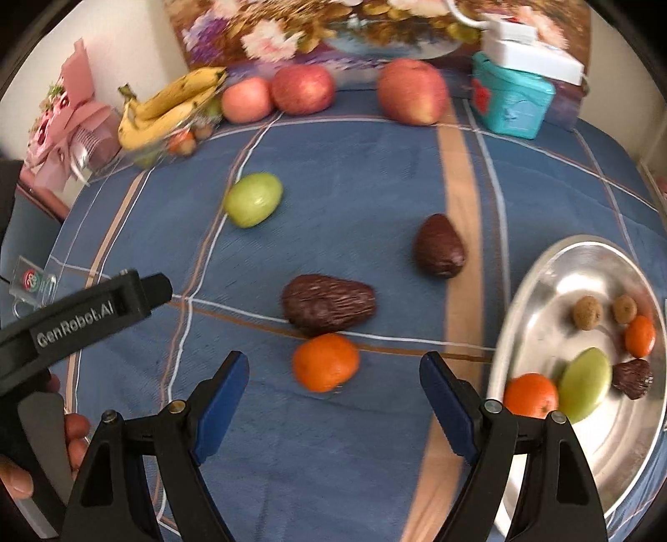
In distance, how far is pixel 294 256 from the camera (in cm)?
18.6

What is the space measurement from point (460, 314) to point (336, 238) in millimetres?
101

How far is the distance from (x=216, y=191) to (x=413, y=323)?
22.3 cm

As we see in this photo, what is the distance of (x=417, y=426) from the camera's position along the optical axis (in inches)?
5.14

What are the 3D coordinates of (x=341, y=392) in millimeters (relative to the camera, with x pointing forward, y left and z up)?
(147, -5, -65)

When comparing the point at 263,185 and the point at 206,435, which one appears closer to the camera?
the point at 206,435

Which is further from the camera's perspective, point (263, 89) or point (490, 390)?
point (263, 89)

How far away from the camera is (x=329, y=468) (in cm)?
12.9

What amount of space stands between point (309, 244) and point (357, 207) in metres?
0.046

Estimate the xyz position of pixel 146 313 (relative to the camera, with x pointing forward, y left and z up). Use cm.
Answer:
(8.7, 7.8, -1.1)

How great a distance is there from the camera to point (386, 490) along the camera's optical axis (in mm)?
117

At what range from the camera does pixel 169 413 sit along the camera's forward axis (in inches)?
2.51

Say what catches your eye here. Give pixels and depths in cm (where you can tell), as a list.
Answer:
- teal box (511, 102): 15.8 cm
- green fruit (253, 199): 18.1 cm
- long dark date (328, 304): 14.2 cm
- steel plate (555, 275)

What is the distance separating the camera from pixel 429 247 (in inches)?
5.70

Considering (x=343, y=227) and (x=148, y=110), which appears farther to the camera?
(x=148, y=110)

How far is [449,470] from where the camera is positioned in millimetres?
115

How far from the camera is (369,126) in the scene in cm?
22.4

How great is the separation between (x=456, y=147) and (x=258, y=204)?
0.186 m
